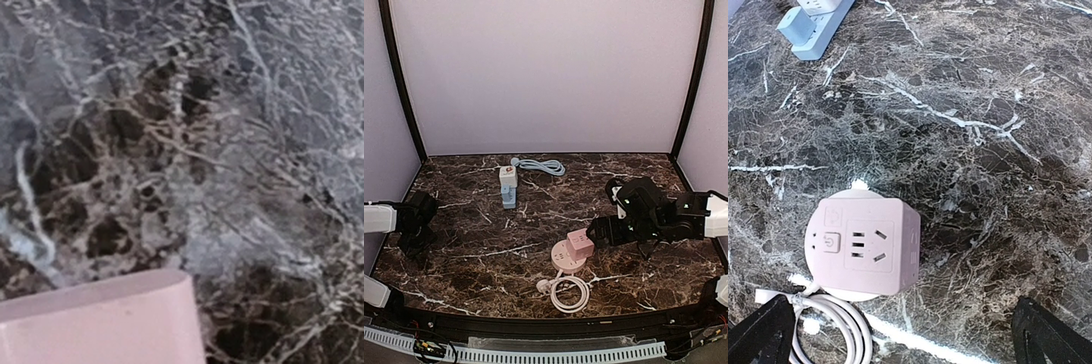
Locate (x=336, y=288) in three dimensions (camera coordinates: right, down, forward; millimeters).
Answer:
(40, 27, 119)

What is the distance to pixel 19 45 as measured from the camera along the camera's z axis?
106 millimetres

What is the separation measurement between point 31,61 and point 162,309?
2.53 inches

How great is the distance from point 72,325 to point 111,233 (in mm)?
32

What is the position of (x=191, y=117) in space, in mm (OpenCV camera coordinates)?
(2, -15, 114)

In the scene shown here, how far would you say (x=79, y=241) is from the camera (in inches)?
4.17

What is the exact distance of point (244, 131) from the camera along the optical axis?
0.117 meters

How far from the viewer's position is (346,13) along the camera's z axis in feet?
0.415

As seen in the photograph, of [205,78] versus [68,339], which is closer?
[68,339]

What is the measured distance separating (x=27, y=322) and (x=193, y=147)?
2.22 inches

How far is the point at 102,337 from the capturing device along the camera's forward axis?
7.9 centimetres

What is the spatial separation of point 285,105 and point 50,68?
58 millimetres

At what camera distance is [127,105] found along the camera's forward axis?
4.36 inches

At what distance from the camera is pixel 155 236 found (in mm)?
110

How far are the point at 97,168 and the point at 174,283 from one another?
0.035 meters

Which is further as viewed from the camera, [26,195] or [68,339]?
[26,195]

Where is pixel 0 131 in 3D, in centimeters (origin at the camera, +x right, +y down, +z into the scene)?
(-4.1, -1.2, 10.4)

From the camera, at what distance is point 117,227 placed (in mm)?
108

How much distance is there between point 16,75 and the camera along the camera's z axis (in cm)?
10.6

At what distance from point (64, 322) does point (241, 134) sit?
0.062 meters

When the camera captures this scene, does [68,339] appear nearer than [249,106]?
Yes
